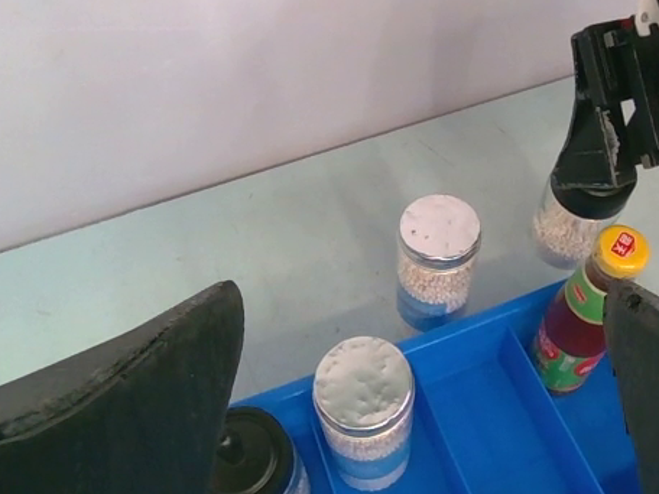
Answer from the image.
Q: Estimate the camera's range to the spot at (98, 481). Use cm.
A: 8.9
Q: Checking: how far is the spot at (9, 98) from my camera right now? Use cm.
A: 50.5
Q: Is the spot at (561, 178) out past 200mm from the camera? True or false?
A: True.
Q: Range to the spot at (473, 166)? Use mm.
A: 637
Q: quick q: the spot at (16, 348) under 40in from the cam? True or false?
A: True.
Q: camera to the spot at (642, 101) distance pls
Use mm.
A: 347
